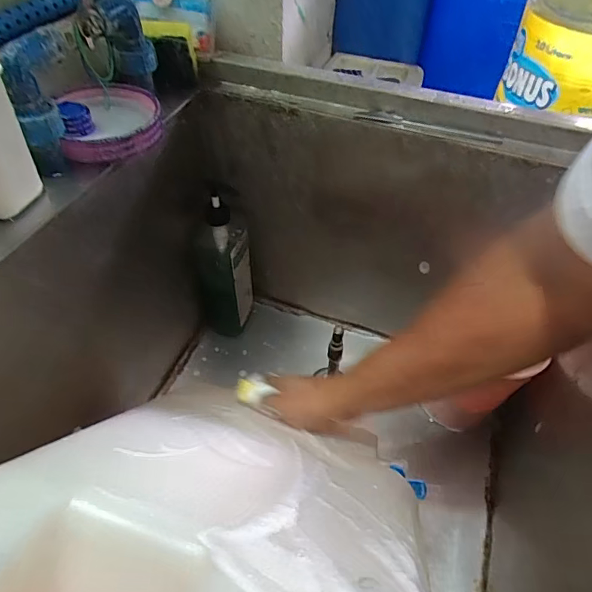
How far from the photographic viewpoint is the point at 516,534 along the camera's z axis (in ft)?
1.989

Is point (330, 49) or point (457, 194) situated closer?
point (457, 194)

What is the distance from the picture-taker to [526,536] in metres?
0.602

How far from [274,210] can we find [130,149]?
281 mm

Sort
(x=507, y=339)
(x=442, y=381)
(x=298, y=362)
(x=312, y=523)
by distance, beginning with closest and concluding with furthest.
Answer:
1. (x=312, y=523)
2. (x=507, y=339)
3. (x=442, y=381)
4. (x=298, y=362)

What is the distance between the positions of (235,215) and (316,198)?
5.64 inches

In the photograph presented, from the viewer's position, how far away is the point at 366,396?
0.437 metres

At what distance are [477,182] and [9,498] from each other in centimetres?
53.8

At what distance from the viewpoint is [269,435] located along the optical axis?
45.0 cm

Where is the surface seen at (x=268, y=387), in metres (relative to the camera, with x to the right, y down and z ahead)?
(-0.032, 0.104, 0.515)

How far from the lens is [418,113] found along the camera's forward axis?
529 millimetres

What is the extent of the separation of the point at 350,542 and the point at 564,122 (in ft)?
1.571

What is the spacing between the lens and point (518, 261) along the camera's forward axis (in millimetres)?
345

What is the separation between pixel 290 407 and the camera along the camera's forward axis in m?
0.467

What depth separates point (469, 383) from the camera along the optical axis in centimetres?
39.1

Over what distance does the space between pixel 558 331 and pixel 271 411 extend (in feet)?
0.950

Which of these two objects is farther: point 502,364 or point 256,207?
point 256,207

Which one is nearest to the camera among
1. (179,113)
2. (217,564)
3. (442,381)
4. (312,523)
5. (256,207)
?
(217,564)

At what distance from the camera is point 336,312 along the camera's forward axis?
0.825 meters

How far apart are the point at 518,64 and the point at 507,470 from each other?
1.992 ft

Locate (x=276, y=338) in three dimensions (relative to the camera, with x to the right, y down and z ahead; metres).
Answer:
(-0.035, 0.077, 0.825)

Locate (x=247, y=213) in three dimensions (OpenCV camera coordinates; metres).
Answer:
(-0.078, -0.133, 0.731)

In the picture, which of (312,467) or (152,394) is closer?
(312,467)
